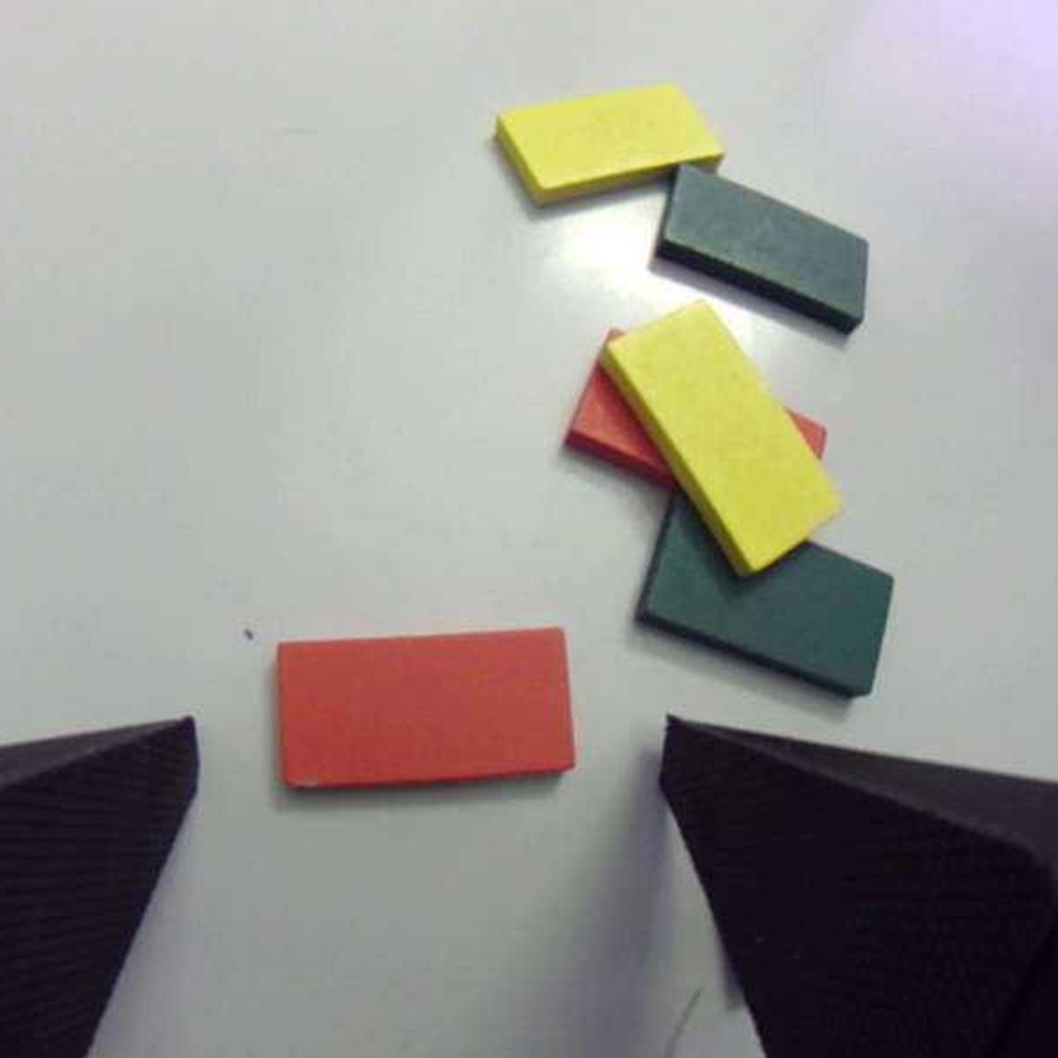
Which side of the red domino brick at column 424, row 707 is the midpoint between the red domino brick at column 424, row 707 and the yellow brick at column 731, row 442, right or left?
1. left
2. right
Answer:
2
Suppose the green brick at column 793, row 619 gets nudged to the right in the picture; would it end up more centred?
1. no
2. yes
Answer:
1
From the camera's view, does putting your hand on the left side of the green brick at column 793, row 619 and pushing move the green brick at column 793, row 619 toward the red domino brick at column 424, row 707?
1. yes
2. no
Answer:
2
